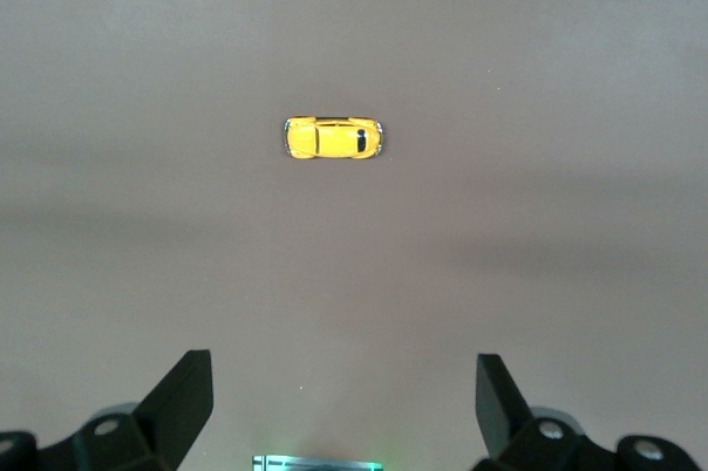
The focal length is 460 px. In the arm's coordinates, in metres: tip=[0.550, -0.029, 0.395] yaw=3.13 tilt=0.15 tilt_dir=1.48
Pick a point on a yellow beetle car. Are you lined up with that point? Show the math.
Yellow beetle car: pixel (311, 137)
Spot straight below the gripper: (369, 163)
Error right in the picture ≈ -0.063 m
Error up in the picture ≈ 0.035 m
Picture right, in the arm's axes = (cos(yaw), sin(yaw)) = (cos(3.13), sin(3.13)) = (-1.000, 0.012)
Picture up, in the arm's axes = (-sin(yaw), cos(yaw)) = (-0.012, -1.000)
Move = error right × picture right + error up × picture up = -0.063 × (-1.000, 0.012) + 0.035 × (-0.012, -1.000) = (0.063, -0.036) m
New position = tip + move = (0.550, -0.029) + (0.063, -0.036) = (0.613, -0.065) m
Length of the move = √(0.063² + (-0.036)²) = 0.073 m
Lined up (within 0.02 m)? 0.073 ≥ 0.02, so no
